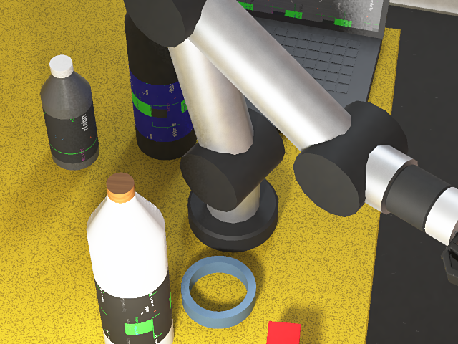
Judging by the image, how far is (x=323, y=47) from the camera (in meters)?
1.831

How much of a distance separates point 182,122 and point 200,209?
0.430 feet

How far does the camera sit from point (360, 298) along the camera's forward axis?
1559 millimetres

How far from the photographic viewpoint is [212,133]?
4.842ft

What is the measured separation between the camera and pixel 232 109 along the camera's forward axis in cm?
146.0

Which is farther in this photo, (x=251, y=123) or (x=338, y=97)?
(x=338, y=97)

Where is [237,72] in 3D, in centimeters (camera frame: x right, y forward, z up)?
(0.9, 136.5, 11.3)

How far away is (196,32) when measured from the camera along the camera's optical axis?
4.464ft

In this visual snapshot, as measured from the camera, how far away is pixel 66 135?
1641 mm

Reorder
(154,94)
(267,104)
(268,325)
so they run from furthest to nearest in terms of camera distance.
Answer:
(154,94)
(268,325)
(267,104)

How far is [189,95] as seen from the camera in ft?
4.751

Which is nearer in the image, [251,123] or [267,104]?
[267,104]

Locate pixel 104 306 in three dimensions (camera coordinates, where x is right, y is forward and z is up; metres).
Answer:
(-0.147, 1.417, -0.158)

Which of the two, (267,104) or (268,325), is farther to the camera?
(268,325)

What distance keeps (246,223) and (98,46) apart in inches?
17.05

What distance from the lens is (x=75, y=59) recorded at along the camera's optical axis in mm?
1838

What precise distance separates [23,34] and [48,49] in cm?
5.5

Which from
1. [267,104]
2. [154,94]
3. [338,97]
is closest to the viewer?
[267,104]

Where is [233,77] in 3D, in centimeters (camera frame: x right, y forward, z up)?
(0.5, 137.3, 10.8)

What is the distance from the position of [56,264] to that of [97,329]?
0.389 feet

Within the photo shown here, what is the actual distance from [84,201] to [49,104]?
15.0 centimetres

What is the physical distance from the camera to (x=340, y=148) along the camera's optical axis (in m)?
1.354

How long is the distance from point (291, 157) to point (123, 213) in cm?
46.6
